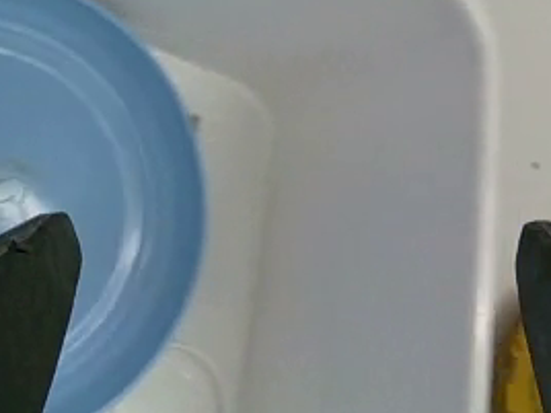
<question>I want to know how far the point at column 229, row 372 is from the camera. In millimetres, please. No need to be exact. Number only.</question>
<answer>451</answer>
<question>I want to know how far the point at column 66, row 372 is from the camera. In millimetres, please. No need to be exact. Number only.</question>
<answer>363</answer>
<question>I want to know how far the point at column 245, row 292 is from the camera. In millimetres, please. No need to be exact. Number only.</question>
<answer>462</answer>
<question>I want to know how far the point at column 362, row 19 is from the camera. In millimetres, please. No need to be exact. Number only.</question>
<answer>375</answer>
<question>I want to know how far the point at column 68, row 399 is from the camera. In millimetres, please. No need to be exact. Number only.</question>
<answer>360</answer>
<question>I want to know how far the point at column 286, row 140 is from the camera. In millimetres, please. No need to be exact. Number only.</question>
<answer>467</answer>
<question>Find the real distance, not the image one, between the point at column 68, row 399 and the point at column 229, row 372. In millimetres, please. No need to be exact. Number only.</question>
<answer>112</answer>
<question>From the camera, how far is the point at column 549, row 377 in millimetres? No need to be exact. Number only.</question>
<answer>127</answer>
